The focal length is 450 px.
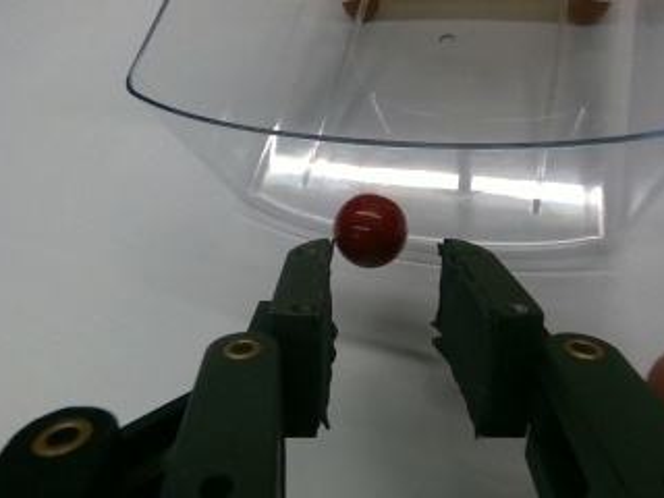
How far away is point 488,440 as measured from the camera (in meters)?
0.10

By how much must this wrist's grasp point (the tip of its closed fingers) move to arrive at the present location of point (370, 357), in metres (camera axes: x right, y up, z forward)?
(-0.003, -0.023, 0.010)

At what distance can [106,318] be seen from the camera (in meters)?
0.15

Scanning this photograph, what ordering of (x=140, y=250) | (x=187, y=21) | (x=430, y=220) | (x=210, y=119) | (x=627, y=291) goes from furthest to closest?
(x=187, y=21)
(x=210, y=119)
(x=140, y=250)
(x=430, y=220)
(x=627, y=291)

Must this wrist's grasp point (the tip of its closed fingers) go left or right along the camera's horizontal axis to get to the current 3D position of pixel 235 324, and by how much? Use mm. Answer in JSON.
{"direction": "left", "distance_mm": 42}

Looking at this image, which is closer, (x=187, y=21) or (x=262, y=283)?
(x=262, y=283)

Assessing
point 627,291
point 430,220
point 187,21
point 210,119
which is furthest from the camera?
point 187,21

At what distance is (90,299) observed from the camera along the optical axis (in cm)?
15.5

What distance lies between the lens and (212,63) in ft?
0.71

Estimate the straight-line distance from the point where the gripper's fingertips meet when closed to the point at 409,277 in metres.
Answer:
0.02

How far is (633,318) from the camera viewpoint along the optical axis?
0.362ft

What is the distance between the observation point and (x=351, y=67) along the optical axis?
0.19 m

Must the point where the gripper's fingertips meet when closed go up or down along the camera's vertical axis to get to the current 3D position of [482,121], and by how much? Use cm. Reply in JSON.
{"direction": "up", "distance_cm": 5.2}

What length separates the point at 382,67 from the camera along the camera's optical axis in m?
0.19

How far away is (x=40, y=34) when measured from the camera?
27.5 cm

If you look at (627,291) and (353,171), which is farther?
(353,171)

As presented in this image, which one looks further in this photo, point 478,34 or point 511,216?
point 478,34

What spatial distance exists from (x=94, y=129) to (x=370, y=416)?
180 mm

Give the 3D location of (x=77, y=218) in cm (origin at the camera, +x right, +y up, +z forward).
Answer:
(-9.9, 1.2, 17.9)

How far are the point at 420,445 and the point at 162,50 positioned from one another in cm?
22.2

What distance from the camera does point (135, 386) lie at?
0.13m

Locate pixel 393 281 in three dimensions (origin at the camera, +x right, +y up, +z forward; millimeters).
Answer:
(18, -9, 132)

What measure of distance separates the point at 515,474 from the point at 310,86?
0.16 m

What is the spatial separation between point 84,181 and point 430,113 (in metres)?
0.14

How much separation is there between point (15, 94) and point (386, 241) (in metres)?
0.24

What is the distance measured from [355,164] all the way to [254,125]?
0.05 meters

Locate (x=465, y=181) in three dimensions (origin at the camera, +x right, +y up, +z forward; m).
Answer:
(0.044, 0.022, 0.145)
